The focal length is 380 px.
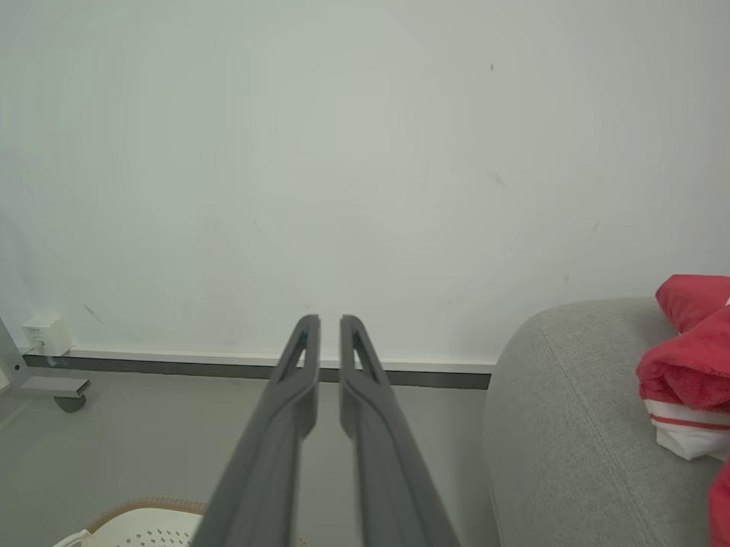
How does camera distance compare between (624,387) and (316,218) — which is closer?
(624,387)

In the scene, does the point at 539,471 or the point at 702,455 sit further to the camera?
the point at 539,471

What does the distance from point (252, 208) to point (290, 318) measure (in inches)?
9.53

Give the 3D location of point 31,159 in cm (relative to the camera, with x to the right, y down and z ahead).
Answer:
(-67.2, -23.3, 69.6)

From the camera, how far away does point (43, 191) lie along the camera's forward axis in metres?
0.721

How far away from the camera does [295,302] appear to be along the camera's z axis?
2.508ft

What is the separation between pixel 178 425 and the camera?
2.396 feet

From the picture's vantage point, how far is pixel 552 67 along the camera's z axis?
0.558m

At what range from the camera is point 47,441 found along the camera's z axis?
69.3cm

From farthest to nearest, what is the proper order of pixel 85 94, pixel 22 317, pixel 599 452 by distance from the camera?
pixel 22 317 > pixel 85 94 > pixel 599 452

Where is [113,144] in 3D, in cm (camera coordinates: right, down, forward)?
(-46.9, -24.2, 66.7)

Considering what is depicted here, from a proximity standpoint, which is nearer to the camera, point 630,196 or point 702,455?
point 702,455

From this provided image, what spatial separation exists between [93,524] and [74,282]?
62.0 cm

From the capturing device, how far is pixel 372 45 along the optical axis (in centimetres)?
57.0

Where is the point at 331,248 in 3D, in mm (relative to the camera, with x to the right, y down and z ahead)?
(-67, -46, 708)

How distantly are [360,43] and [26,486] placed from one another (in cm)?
96.7

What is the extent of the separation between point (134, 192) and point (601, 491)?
823 millimetres

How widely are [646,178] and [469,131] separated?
11.01 inches

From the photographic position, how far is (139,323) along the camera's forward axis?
2.738 feet

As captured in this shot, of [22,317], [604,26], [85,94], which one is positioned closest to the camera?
[604,26]

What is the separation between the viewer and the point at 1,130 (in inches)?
26.64

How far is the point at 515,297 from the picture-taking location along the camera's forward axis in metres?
0.706

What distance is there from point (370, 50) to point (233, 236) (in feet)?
1.300
